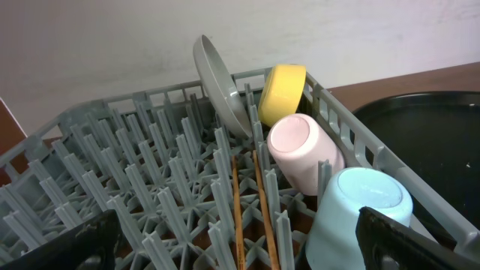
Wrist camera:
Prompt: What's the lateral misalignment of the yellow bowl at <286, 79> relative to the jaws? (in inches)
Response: right 2.7

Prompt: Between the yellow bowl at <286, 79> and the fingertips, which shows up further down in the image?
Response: the fingertips

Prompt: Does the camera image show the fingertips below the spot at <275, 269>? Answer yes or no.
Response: no

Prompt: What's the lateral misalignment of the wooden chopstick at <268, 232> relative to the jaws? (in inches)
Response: right 1.2

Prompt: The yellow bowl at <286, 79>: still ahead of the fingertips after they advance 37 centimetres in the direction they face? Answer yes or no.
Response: no

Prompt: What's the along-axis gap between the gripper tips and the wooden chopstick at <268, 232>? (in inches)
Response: 4.5

